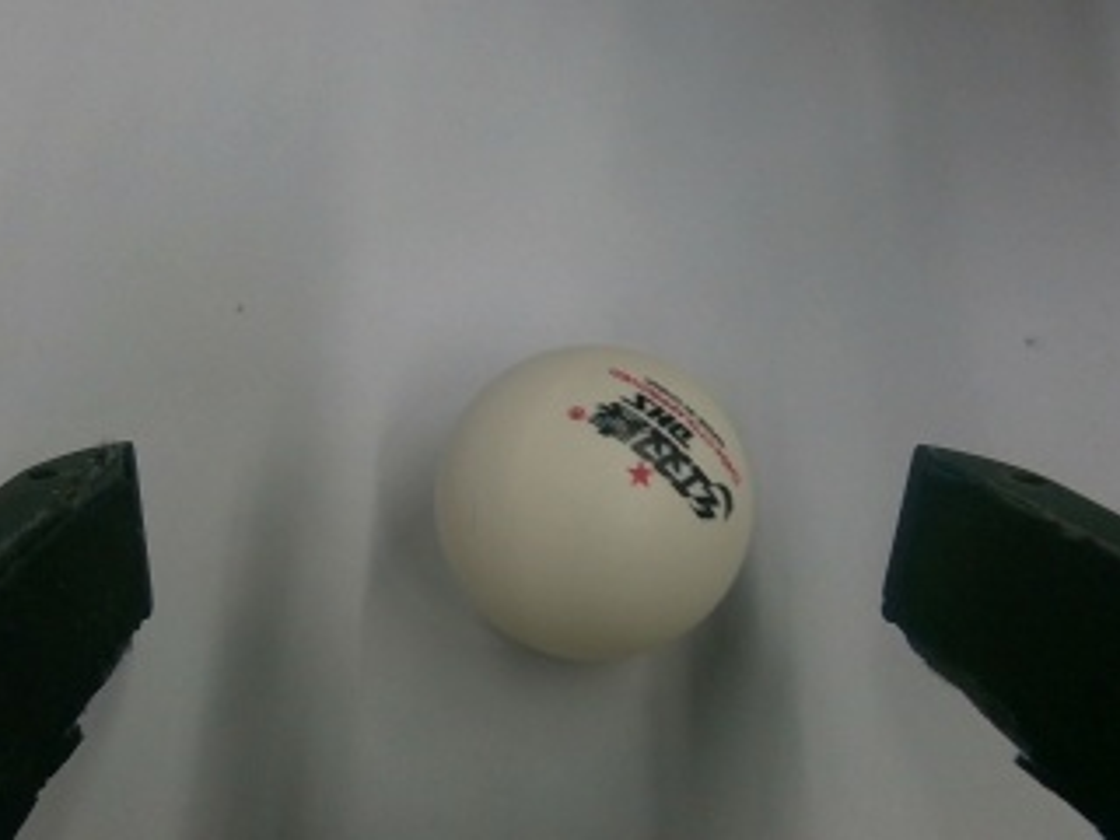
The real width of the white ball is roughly 36 mm.
